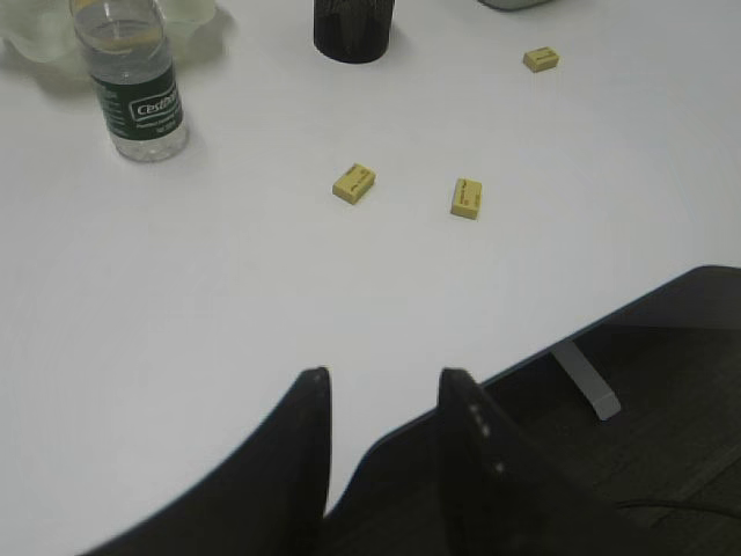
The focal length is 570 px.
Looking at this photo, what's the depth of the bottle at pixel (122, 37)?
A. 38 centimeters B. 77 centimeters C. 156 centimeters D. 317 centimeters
A.
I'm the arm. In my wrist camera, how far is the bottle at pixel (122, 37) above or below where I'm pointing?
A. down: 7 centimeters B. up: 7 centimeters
B.
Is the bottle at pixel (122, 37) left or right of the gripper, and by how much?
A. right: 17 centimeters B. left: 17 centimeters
B.
